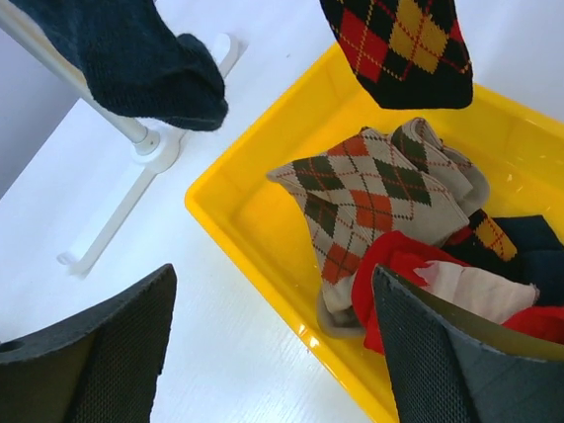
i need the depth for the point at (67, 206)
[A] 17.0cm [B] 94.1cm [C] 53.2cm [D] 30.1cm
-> C
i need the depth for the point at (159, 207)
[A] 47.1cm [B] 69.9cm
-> A
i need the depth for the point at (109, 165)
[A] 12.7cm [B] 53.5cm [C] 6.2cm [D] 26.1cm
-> B
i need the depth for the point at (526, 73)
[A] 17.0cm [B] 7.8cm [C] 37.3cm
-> C
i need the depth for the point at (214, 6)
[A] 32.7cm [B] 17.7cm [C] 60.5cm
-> C
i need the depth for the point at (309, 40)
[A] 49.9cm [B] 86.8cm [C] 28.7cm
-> A
